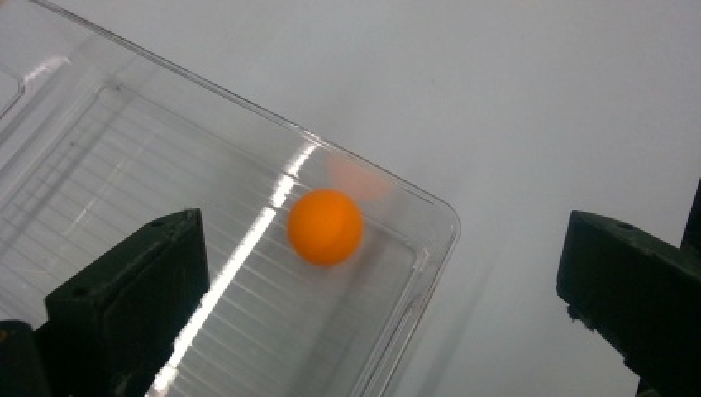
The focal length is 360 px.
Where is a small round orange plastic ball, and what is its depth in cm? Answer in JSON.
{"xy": [324, 222], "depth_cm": 18.0}
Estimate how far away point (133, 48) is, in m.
0.178
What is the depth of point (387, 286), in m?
0.210
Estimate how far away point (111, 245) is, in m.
0.226
